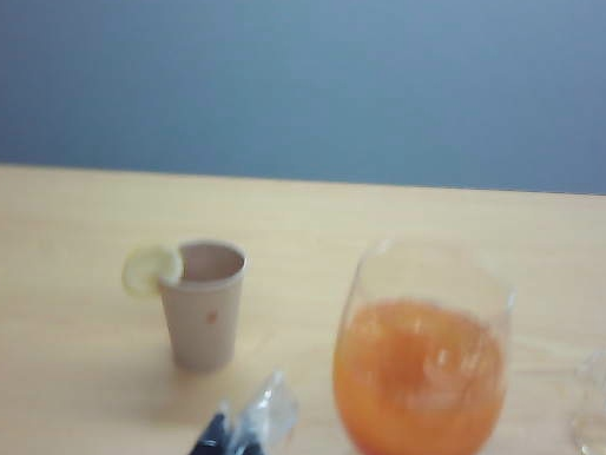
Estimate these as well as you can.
[request] Pulled directly away from the camera, would the beige paper cup lead the way ahead of the goblet?
[reply] Yes.
[request] Splitting the image down the middle, would the right piece hold less or more of the goblet than the left piece?
[reply] More.
[request] If the goblet were pushed sideways toward the image's nearest edge, would it go right or left?
[reply] Right.
[request] Which side of centre, right or left, is the only one the beige paper cup is present in?
[reply] Left.
[request] Trimming one side off the image so that the beige paper cup is cut out, which side goes, the right or left?
[reply] Left.
